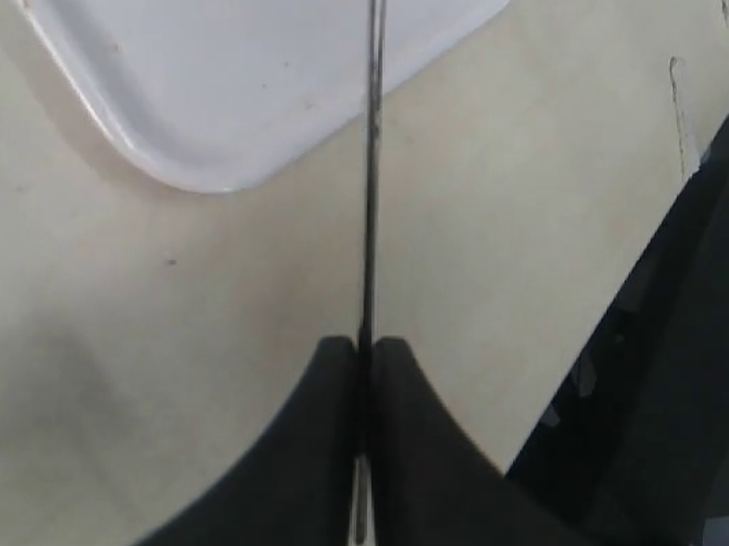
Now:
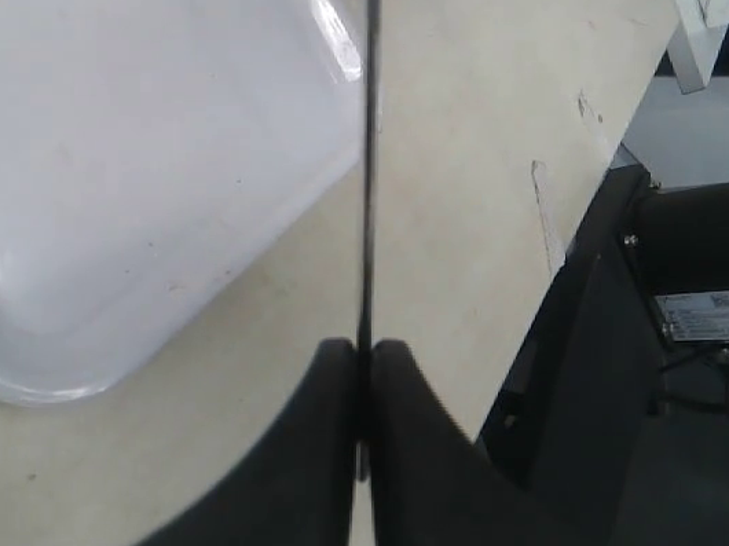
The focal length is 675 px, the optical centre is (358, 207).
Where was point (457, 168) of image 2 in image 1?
[591, 49]
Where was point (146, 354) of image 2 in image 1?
[282, 162]
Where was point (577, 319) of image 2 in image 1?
[707, 231]
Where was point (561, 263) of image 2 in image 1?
[695, 168]
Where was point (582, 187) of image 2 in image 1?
[721, 96]
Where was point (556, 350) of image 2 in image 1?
[680, 263]
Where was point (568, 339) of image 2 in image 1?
[695, 251]
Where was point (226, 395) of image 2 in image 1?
[352, 227]
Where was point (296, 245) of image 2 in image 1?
[425, 95]
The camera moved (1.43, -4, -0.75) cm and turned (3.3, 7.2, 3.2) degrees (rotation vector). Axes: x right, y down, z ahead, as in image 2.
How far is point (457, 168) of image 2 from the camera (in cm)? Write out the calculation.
Same point in image 1: (591, 49)
Lens distortion: small
With the camera's turn undone = (591, 49) rotated by (-3.3, -7.2, -3.2) degrees = (490, 84)
Parallax in y = 84 - 168 = -84 px
Pixels from centre = 84 - 207 = -123 px
Depth = (focal length · move down - pixels from centre · move ahead) / parallax = (675 · (-4) - (-123) · (-0.75)) / (-84) = (-2700 - 92.25) / (-84) = -2792.25 / (-84) = 33.2 cm
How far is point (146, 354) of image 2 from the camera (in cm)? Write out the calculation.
Same point in image 1: (282, 162)
Lens distortion: small
With the camera's turn undone = (282, 162) rotated by (-3.3, -7.2, -3.2) degrees = (193, 207)
Parallax in y = 207 - 354 = -147 px
Pixels from centre = 207 - 207 = 0 px
Depth = (focal length · move down - pixels from centre · move ahead) / parallax = (675 · (-4) - 0 · (-0.75)) / (-147) = (-2700 - 0) / (-147) = -2700 / (-147) = 18.4 cm
